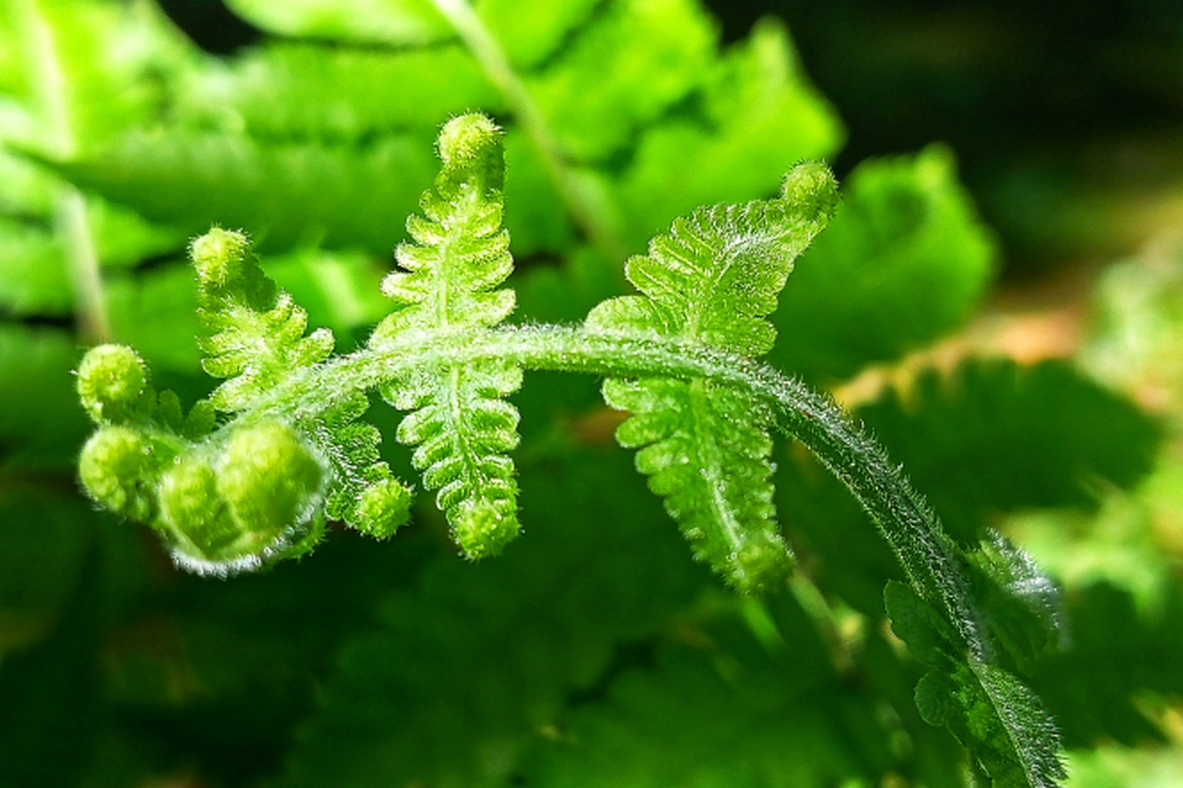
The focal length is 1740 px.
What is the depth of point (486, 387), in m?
0.119
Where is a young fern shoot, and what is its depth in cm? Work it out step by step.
Pixel: (678, 443)
Edges: (198, 271), (1055, 733)
Size in the image = √((1055 - 198)² + (733 - 271)²) = 974 px
Actual size ≈ 6.4 cm
Distance from the camera = focal length × actual size / size in the image = 1740 × 6.4 / 974 = 11.4 cm
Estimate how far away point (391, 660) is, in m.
0.158
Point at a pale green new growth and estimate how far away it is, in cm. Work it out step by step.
Pixel: (443, 309)
Edges: (455, 116), (473, 558)
Size in the image = √((473 - 455)² + (558 - 116)²) = 442 px
Actual size ≈ 3.0 cm
Distance from the camera = focal length × actual size / size in the image = 1740 × 3.0 / 442 = 11.8 cm
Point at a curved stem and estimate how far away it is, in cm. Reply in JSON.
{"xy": [894, 530], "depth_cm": 11.2}
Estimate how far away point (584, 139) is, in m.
0.174
